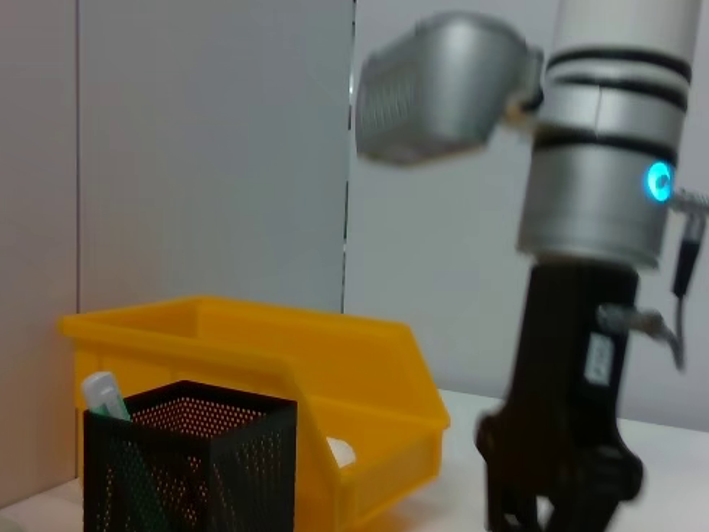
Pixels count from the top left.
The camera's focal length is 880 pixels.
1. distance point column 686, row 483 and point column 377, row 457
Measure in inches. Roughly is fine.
Looks like 11 in.
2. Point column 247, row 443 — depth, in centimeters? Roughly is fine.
I'd say 39 cm.
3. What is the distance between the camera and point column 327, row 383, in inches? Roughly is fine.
About 24 in from the camera.
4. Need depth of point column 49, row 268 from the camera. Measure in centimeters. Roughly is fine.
I'd say 57 cm.
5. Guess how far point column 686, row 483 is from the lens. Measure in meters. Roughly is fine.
About 0.66 m from the camera.
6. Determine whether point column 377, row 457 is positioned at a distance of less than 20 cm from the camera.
no
